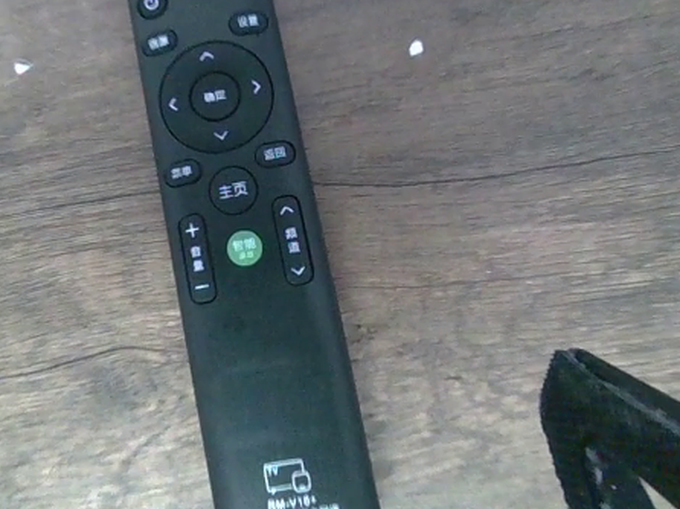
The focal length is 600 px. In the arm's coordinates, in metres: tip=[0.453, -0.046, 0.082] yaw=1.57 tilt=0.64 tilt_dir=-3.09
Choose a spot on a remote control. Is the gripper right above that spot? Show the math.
Remote control: pixel (284, 439)
Where the gripper would land: (276, 355)
Error right in the image ≈ 0.002 m
Error up in the image ≈ -0.019 m
Image right, in the arm's axes = (cos(yaw), sin(yaw)) = (cos(1.57), sin(1.57)) = (0.001, 1.000)
Image up, in the arm's axes = (-sin(yaw), cos(yaw)) = (-1.000, 0.001)
Move = error right × image right + error up × image up = 0.002 × (0.001, 1.000) + (-0.019) × (-1.000, 0.001) = (0.019, 0.002) m
Goal = tip + move = (0.453, -0.046) + (0.019, 0.002) = (0.472, -0.044) m
Distance to move = √(0.019² + 0.002²) = 0.019 m
Lined up (within 0.02 m)? 0.019 < 0.02, so yes
